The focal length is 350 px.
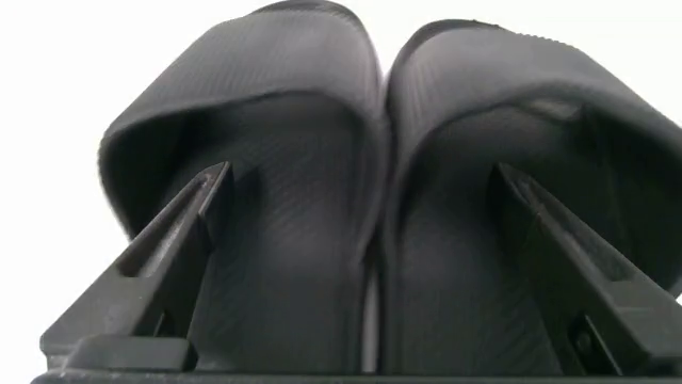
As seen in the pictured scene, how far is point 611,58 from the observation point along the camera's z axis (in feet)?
0.724

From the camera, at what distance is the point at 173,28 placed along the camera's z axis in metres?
0.227

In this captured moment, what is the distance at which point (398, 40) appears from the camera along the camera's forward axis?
0.714ft

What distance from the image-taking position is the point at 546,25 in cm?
23.1

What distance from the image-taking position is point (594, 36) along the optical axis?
22.5 cm

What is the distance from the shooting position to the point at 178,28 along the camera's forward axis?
227mm
